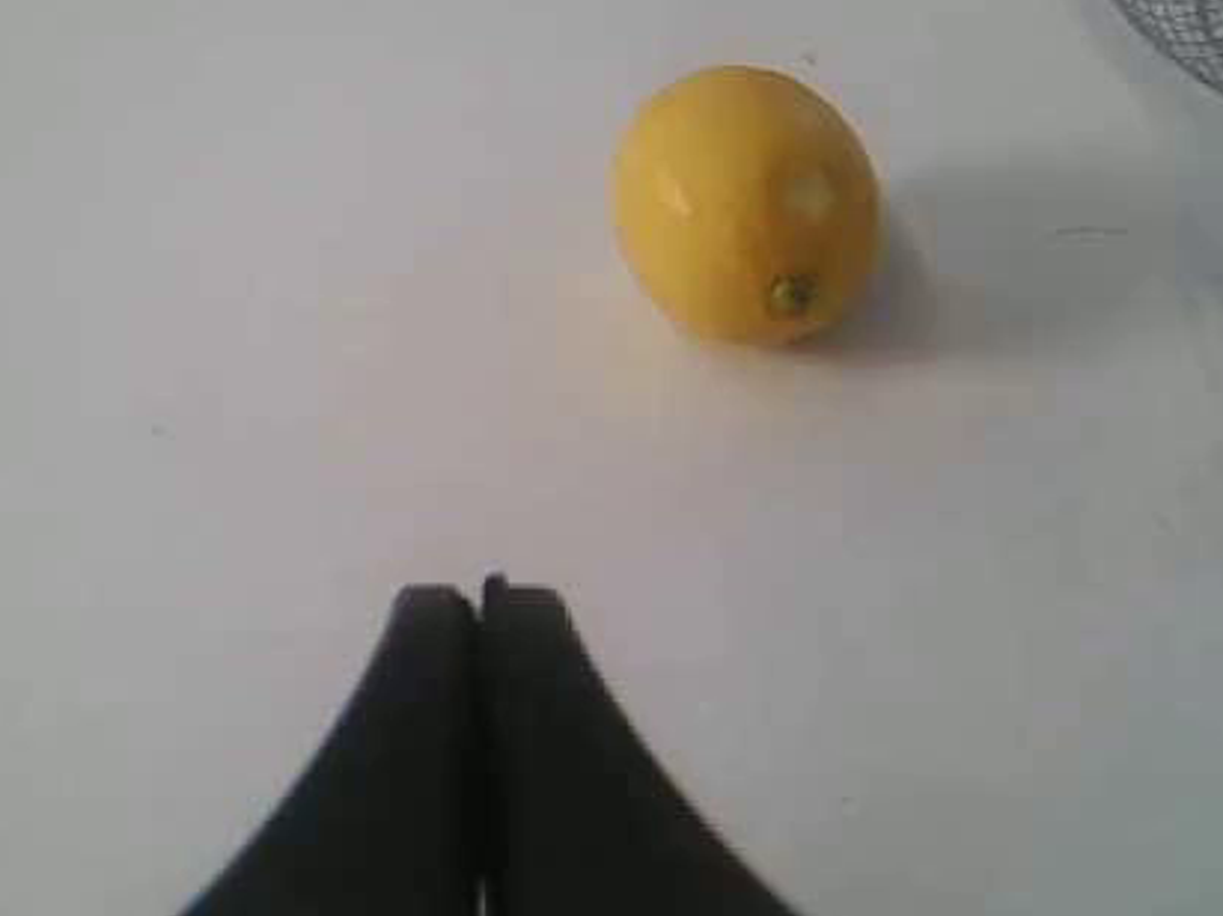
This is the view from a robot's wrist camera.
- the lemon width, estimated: 5.1 cm
